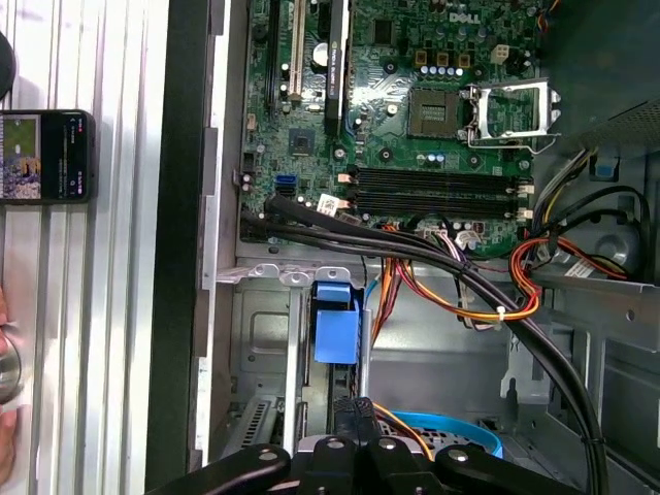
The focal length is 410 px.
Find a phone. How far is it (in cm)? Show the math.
Pixel: (46, 144)
Endpoints: (47, 110), (47, 203)
Span in the image = 203 - 110 = 93 px
Actual span ~ 7.9 cm
Distance = focal length * actual span / span in the image = 410 * 7.9 / 93 = 34.8 cm
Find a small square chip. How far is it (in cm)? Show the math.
Pixel: (301, 138)
Endpoints: (302, 129), (302, 156)
Span in the image = 156 - 129 = 27 px
Actual span ~ 2.3 cm
Distance = focal length * actual span / span in the image = 410 * 2.3 / 27 = 34.9 cm
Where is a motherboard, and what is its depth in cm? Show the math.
Pixel: (397, 112)
Endpoints: (245, 109), (547, 130)
Span in the image = sqrt((547 - 245)**2 + (130 - 109)**2) = 303 px
Actual span ~ 24.4 cm
Distance = focal length * actual span / span in the image = 410 * 24.4 / 303 = 33.0 cm
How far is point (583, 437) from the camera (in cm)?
23.0
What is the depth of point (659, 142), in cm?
30.7
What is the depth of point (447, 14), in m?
0.343
